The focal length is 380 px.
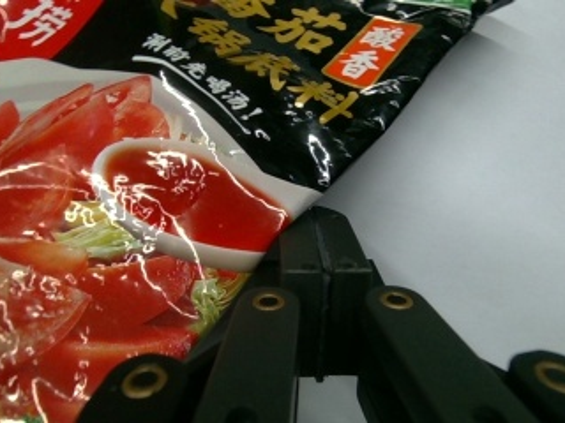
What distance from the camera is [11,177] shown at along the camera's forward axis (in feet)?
0.29

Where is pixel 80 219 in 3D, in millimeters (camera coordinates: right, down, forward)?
(-45, 2, 84)

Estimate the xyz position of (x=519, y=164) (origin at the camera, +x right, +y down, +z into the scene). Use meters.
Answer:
(0.080, -0.016, 0.130)

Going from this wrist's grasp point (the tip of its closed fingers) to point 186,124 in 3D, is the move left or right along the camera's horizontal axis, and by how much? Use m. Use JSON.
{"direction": "left", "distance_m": 0.031}

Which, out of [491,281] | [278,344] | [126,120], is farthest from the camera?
[491,281]

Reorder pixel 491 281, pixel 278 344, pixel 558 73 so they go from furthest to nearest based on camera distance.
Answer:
pixel 558 73
pixel 491 281
pixel 278 344

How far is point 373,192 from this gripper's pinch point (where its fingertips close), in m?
0.03

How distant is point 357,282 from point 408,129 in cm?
8.4

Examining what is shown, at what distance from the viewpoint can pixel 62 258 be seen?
7.9cm

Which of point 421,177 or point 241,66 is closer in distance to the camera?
point 241,66

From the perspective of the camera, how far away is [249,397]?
48 mm

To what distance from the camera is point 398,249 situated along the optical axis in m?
0.12

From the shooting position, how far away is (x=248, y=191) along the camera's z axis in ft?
0.29

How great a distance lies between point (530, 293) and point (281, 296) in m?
0.09

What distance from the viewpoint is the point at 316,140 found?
0.10 metres

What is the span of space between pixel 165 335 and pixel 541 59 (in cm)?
16.8

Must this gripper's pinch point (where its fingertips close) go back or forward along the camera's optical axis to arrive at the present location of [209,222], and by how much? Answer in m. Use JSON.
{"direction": "back", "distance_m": 0.026}

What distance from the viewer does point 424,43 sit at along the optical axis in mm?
116

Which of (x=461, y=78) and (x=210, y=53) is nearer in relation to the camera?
(x=210, y=53)

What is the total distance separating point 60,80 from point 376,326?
10.9 centimetres

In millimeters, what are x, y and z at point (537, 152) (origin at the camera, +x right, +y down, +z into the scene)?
(88, -20, 132)

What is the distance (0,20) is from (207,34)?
74 mm

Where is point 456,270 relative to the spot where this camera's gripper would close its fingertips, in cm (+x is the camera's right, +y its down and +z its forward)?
(4.5, 0.9, 0.3)

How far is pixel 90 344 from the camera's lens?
0.08 m

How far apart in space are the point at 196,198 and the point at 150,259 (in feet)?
0.06

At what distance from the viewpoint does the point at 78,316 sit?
76 millimetres
